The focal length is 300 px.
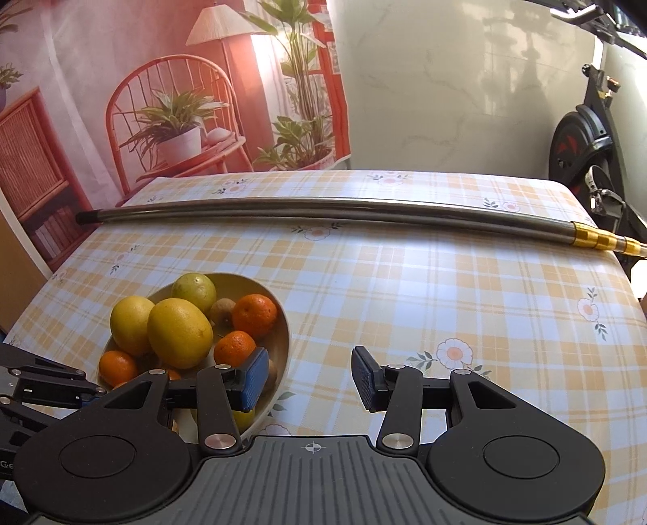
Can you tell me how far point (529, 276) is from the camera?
25.3 centimetres

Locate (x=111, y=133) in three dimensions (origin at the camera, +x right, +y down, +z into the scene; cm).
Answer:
(-52.7, -39.5, 60.1)

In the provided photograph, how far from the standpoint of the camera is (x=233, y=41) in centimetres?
68.2

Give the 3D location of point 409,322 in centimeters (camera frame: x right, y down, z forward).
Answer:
(8.5, 3.5, 24.9)

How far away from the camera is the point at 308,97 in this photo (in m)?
0.966

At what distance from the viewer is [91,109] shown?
0.524m

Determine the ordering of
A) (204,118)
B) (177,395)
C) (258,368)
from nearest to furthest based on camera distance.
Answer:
(177,395)
(258,368)
(204,118)

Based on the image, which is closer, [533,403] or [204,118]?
[533,403]

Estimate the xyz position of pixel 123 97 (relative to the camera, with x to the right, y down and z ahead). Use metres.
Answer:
(-0.490, -0.487, 0.572)

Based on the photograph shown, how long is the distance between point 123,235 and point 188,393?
50.5 cm

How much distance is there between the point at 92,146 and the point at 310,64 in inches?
31.11

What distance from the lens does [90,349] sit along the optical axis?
0.288m

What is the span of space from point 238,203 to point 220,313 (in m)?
0.200

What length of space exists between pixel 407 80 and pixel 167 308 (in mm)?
1327

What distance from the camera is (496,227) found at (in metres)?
0.296

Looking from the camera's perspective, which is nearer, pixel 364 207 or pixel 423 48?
pixel 364 207

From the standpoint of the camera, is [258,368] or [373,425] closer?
[258,368]

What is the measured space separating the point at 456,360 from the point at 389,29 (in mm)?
1329

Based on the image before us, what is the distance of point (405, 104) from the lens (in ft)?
3.687

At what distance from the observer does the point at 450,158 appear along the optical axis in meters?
1.237

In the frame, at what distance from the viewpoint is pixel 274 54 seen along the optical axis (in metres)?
0.790

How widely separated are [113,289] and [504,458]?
449 millimetres

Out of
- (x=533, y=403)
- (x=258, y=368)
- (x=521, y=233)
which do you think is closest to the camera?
(x=258, y=368)
